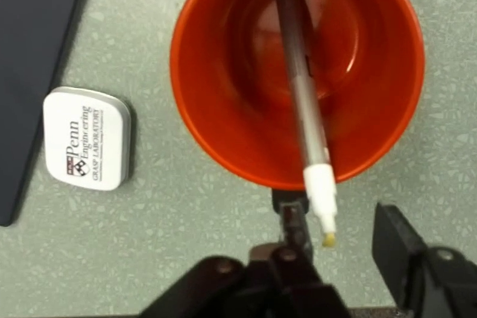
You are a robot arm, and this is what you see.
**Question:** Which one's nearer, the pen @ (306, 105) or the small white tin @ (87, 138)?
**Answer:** The pen

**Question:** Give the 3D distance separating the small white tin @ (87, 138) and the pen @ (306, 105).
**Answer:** 14.6 cm

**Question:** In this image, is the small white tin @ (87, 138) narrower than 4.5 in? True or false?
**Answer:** True

